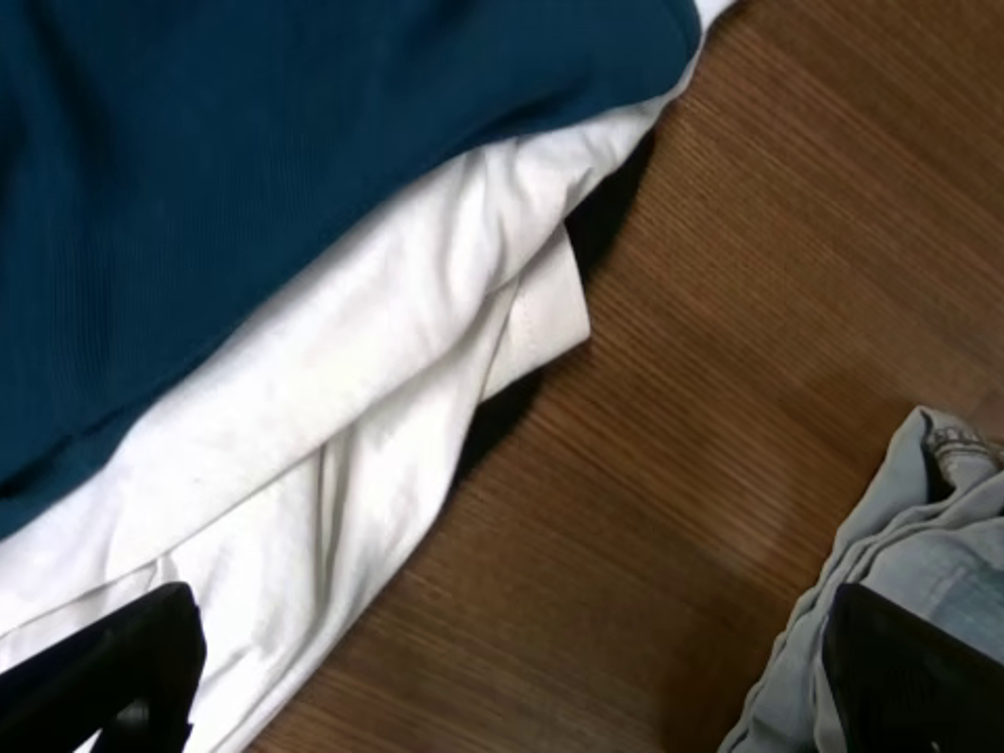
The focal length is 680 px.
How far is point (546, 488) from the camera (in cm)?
20.3
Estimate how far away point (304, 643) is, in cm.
17.5
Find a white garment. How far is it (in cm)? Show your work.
Location: (264, 492)
Edges: (217, 354), (401, 566)
Span in the image = sqrt((401 - 217)^2 + (566 - 354)^2) = 281 px
Actual span ≈ 7.4 cm
Distance = focal length * actual span / span in the image = 680 * 7.4 / 281 = 17.9 cm
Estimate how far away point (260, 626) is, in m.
0.168
